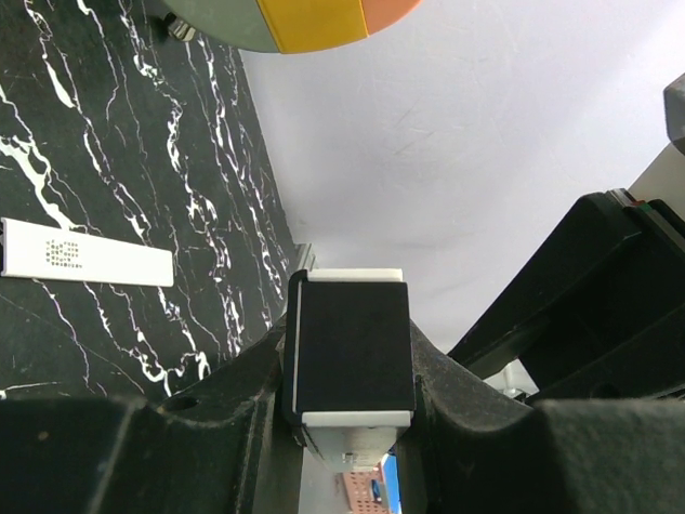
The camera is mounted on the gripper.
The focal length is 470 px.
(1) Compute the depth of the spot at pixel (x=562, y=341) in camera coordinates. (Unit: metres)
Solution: 0.198
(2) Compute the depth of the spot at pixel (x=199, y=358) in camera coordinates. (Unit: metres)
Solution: 0.413
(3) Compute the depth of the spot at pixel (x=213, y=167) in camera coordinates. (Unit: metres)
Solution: 0.483
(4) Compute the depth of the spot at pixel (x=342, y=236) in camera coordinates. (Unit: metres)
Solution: 0.806
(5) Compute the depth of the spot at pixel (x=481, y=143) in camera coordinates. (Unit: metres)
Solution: 0.688
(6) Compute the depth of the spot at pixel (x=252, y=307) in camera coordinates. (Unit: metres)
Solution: 0.543
